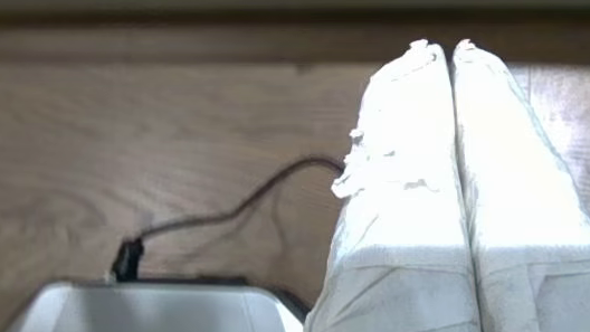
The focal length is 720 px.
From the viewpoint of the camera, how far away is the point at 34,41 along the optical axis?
111.7 centimetres

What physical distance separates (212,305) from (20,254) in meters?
0.462

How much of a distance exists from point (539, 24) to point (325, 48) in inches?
11.48

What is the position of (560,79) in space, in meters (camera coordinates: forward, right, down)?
(0.895, 0.345, -0.111)

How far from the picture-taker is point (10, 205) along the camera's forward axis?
3.569 feet

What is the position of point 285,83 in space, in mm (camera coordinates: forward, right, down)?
(1002, -11, -115)

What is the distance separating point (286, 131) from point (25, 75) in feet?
1.356

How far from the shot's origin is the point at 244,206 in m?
0.993

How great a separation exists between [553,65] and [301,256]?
0.415 metres

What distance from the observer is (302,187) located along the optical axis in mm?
974

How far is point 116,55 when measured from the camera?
107.7 centimetres

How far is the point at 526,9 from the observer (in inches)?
34.12

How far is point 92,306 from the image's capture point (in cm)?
75.5

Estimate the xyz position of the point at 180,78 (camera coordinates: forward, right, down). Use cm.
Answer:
(104.5, -15.9, -12.5)

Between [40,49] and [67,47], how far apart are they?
43mm

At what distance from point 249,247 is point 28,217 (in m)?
0.331

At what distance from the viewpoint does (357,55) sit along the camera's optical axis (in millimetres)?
980

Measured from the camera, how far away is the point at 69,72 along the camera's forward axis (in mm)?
1093
